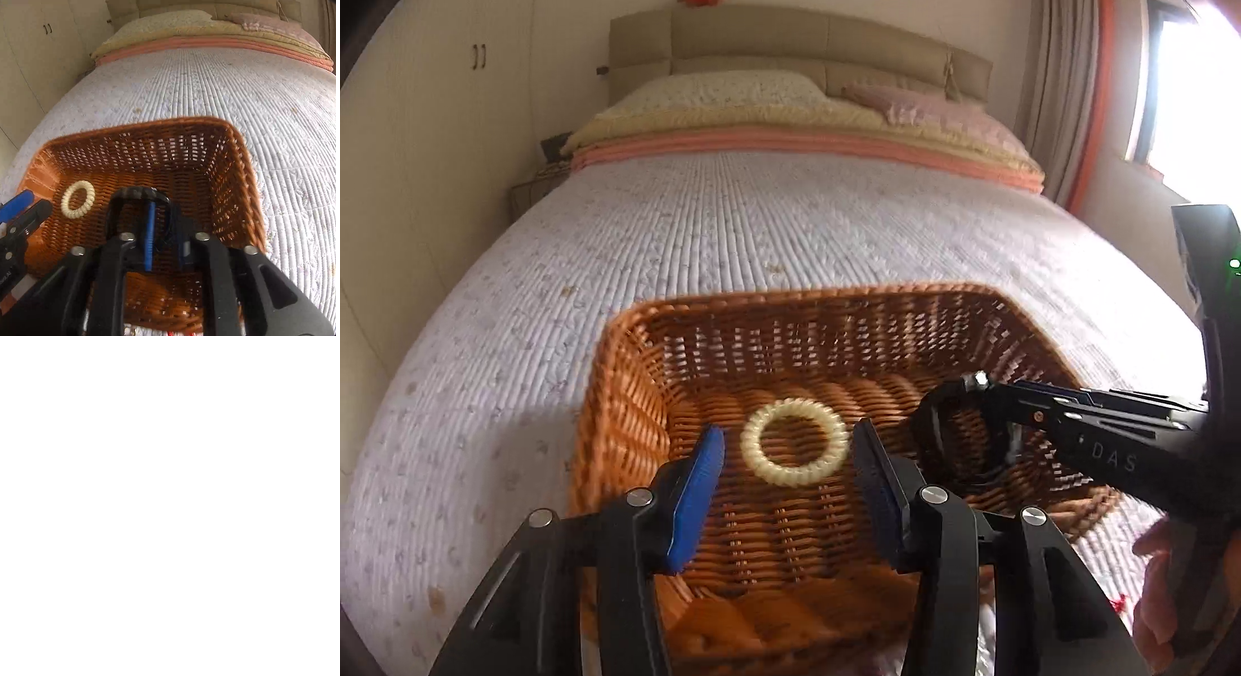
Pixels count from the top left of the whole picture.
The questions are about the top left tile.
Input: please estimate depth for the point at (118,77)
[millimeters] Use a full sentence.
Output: The point at (118,77) is at a depth of 510 millimeters.
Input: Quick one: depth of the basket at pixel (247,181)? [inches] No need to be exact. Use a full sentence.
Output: The z-distance from the camera to the basket at pixel (247,181) is 4 inches.
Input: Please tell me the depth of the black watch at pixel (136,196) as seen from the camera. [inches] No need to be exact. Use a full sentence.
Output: The distance between the lens and the black watch at pixel (136,196) is 5 inches.
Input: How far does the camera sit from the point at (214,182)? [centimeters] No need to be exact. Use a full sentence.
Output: The distance from the camera to the point at (214,182) is 17 centimeters.
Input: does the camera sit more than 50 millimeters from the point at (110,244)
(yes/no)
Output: Yes
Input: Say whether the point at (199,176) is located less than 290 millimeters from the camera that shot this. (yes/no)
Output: Yes
